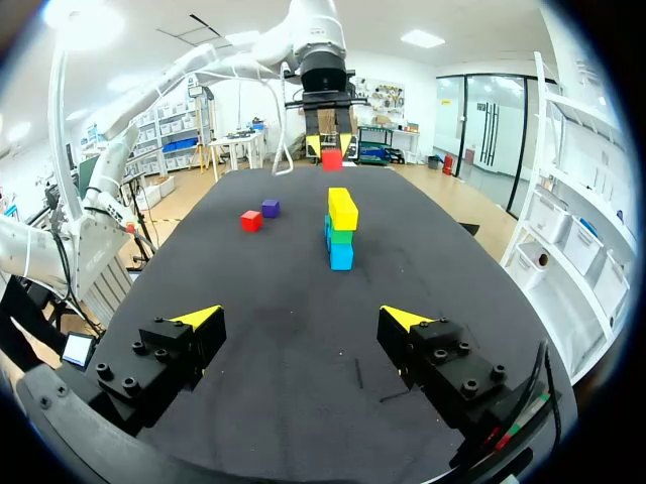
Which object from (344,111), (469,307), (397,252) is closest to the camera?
(469,307)

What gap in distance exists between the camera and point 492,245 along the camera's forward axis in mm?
1643

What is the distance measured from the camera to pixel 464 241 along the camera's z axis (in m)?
0.37

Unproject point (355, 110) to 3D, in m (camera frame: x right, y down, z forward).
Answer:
(0.990, -2.642, 3.902)

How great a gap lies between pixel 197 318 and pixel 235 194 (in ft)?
1.79

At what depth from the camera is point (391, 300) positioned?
258mm

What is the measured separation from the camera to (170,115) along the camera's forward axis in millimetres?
3295

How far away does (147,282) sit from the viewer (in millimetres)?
272

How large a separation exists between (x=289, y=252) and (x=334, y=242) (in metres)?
0.09

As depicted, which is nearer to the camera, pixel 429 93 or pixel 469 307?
pixel 469 307

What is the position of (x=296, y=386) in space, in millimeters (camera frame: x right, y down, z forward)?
(-12, 146, 167)

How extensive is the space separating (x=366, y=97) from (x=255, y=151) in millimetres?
2738

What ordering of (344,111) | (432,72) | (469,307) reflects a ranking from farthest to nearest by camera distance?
(432,72), (344,111), (469,307)

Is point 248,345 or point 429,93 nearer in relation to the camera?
point 248,345

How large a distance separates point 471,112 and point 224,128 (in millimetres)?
5193

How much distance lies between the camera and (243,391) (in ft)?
0.52

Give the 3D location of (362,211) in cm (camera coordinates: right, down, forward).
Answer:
(12.4, -5.4, 48.0)

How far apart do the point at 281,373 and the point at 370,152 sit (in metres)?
4.39

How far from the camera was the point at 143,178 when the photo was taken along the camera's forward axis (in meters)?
2.94

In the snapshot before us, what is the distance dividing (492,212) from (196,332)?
362.7cm

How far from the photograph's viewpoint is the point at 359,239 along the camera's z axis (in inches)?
15.03

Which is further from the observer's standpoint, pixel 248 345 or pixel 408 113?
pixel 408 113

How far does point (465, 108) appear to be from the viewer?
2930 millimetres
